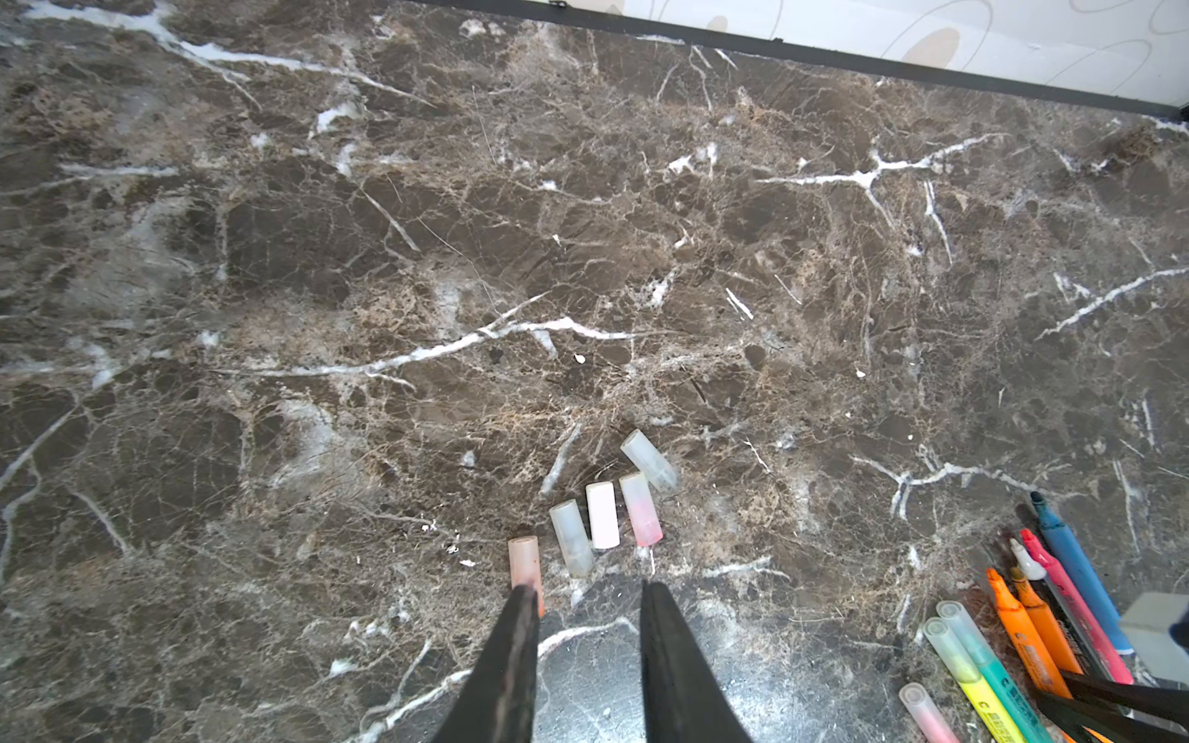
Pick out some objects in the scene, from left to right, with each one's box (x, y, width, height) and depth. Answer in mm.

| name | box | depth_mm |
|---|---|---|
| pink marker cap | [508, 536, 36, 79] | 212 |
| white marker cap | [585, 482, 35, 67] | 228 |
| translucent marker cap | [899, 682, 33, 27] | 268 |
| translucent marker cap | [923, 617, 59, 66] | 268 |
| yellow marker | [924, 617, 102, 126] | 268 |
| teal marker | [937, 601, 116, 142] | 274 |
| translucent marker cap | [937, 601, 59, 66] | 271 |
| orange marker | [1010, 567, 74, 107] | 287 |
| translucent marker cap | [1010, 538, 37, 42] | 294 |

